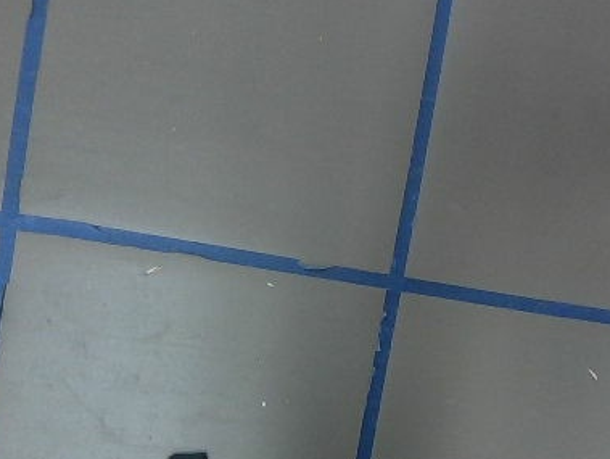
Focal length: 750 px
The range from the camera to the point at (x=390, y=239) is forty-eight centimetres.
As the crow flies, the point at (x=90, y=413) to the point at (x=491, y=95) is thirty-two centimetres.
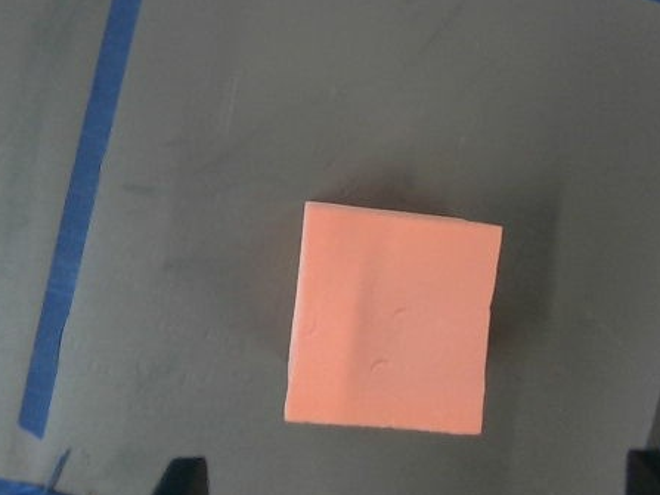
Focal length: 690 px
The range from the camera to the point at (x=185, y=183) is twenty-five centimetres.
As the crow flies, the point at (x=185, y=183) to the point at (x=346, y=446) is twelve centimetres.
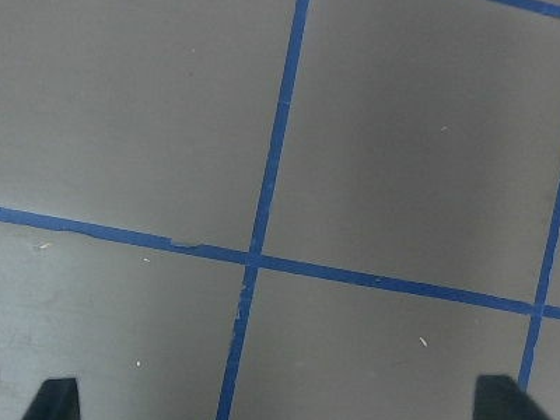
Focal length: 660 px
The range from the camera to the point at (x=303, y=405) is fifty centimetres.
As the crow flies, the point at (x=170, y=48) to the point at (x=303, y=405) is twenty-nine centimetres.
